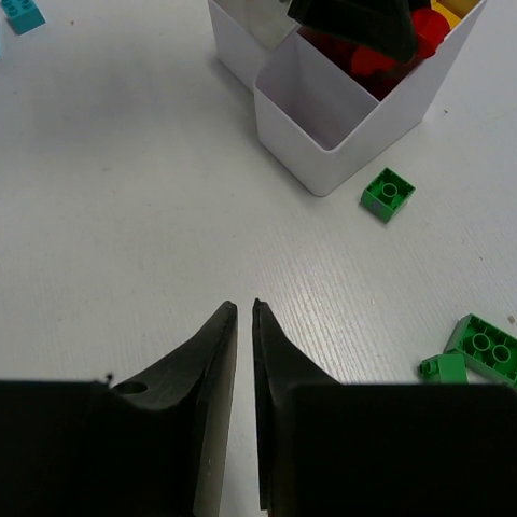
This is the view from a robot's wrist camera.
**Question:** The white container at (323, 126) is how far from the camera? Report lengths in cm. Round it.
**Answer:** 38 cm

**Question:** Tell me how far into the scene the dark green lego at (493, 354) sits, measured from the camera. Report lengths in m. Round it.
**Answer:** 0.31 m

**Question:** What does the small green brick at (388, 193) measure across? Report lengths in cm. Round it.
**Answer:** 3 cm

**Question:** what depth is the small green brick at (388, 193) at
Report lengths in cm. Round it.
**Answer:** 37 cm

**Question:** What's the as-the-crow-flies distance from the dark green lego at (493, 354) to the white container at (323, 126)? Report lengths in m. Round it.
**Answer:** 0.23 m

